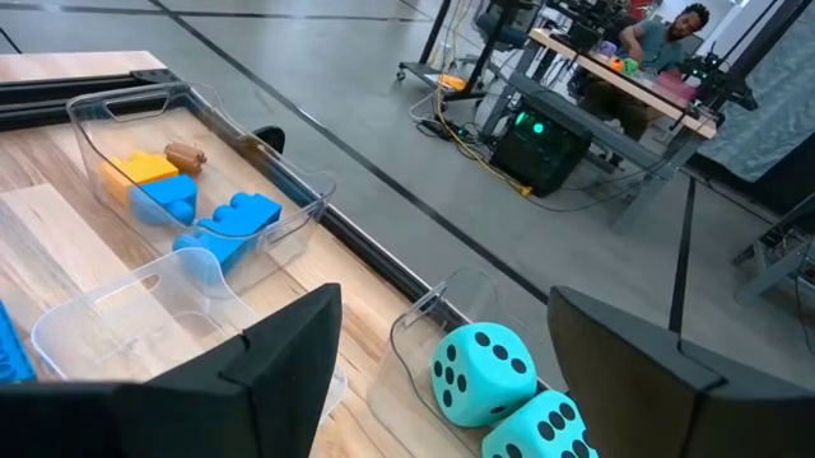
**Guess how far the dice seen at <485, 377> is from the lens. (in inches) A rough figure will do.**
15

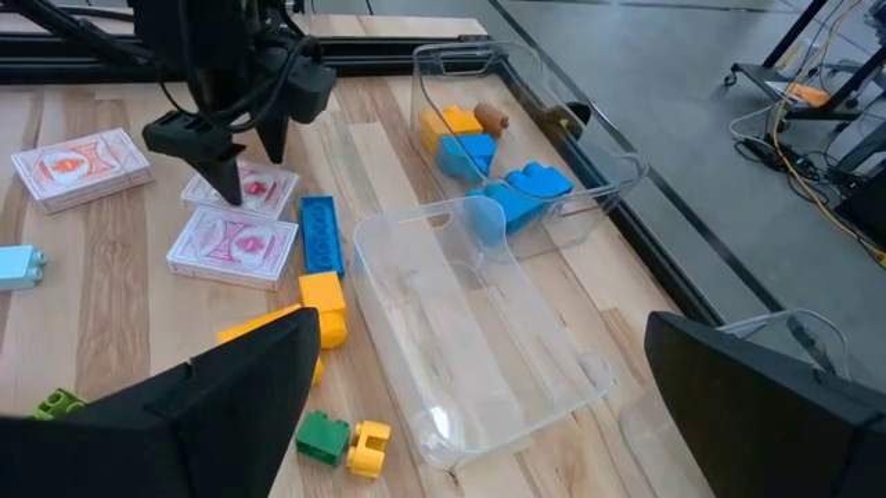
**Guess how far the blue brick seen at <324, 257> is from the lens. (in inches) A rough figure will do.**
16

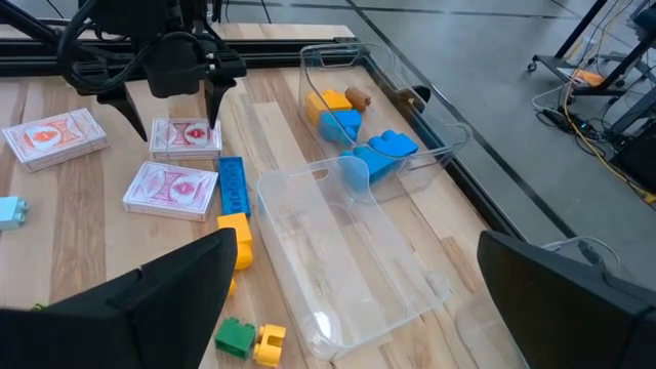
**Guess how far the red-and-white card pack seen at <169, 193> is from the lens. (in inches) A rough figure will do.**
16

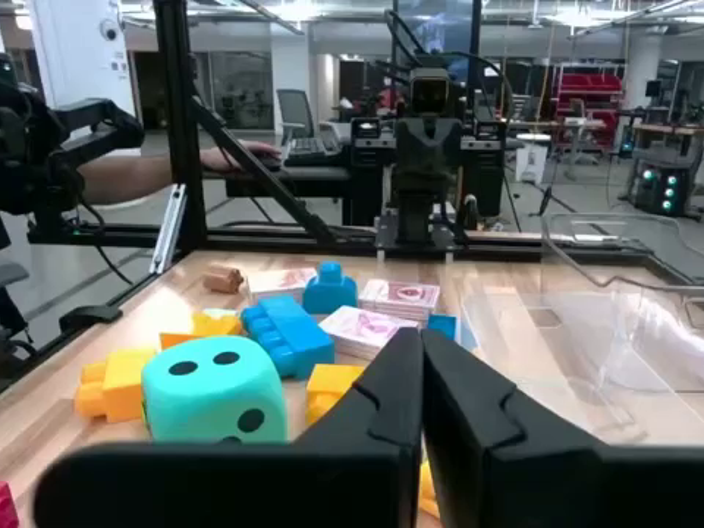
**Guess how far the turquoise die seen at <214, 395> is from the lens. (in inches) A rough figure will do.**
11

